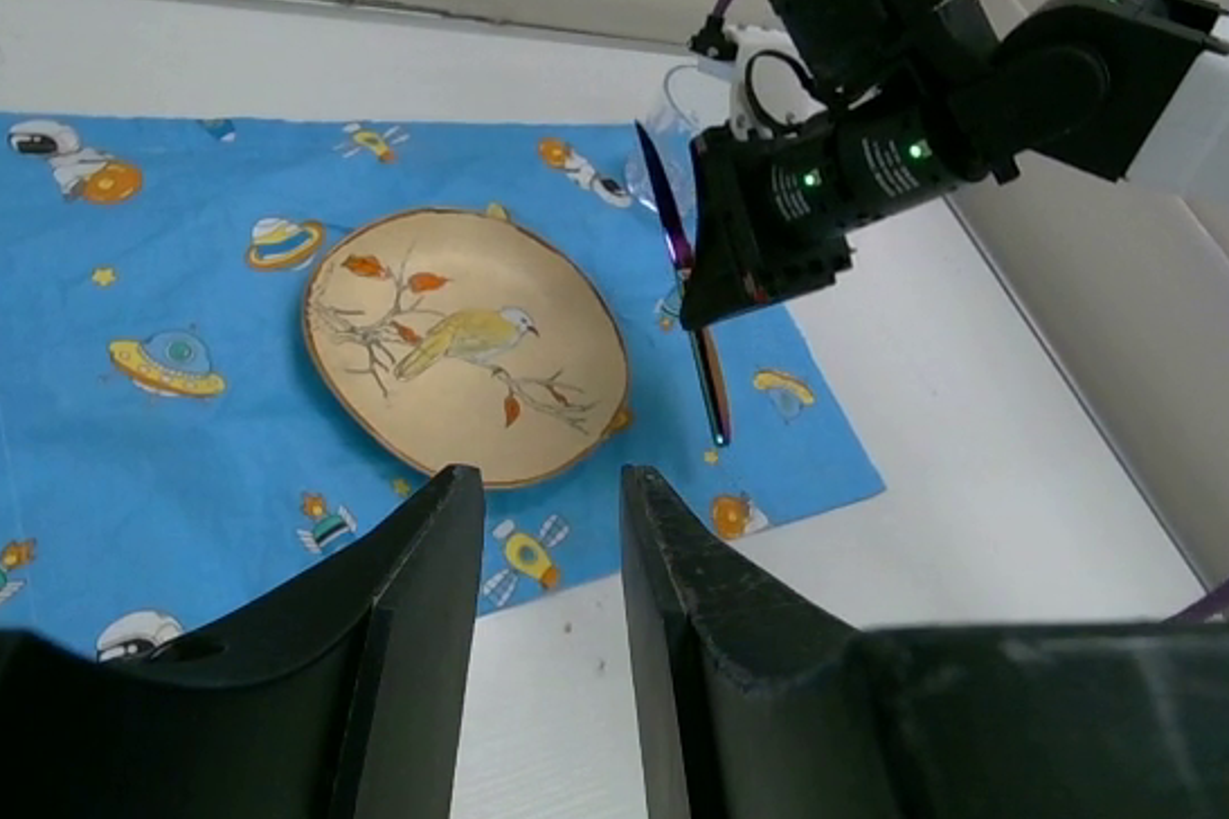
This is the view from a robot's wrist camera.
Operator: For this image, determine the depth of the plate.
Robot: Approximately 541 mm
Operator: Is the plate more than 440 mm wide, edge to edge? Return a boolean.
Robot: False
